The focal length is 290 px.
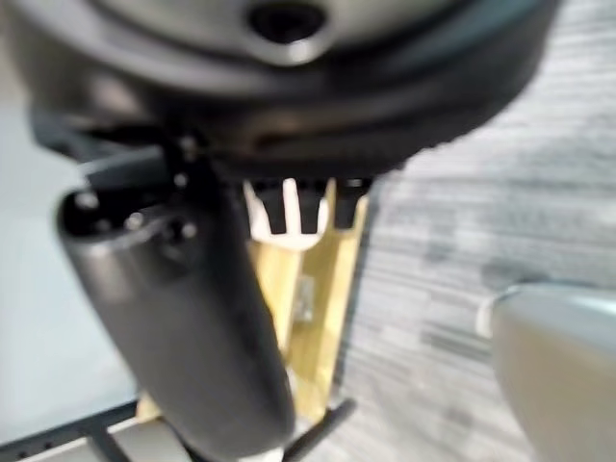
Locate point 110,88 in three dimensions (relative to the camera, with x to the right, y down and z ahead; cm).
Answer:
(-3.4, -2.6, 5.1)

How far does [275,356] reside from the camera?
11.0cm

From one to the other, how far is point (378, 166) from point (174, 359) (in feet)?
0.273

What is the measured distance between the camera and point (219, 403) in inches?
4.08

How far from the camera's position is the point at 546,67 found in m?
0.510

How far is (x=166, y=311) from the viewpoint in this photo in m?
0.081

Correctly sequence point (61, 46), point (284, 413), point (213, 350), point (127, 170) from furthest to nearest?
point (284, 413), point (213, 350), point (127, 170), point (61, 46)

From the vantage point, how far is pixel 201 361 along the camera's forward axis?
94mm

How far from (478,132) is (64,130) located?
672 millimetres

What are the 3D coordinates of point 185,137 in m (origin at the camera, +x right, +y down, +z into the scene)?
(-0.026, -0.022, 0.062)

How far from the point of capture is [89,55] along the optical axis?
0.153ft

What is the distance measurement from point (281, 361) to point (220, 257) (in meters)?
0.055

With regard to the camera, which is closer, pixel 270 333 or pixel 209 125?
pixel 209 125

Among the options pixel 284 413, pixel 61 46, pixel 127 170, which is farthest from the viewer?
pixel 284 413

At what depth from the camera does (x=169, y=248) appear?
74 millimetres

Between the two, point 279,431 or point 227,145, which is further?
point 279,431

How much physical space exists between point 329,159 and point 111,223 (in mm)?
57

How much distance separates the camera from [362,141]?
0.201 ft

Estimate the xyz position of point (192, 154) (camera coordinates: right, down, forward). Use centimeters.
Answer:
(-2.6, -2.0, 6.7)

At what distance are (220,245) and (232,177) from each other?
1.9 cm

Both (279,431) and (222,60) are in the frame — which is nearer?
(222,60)

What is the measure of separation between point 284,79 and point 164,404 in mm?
108

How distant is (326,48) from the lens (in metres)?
0.049
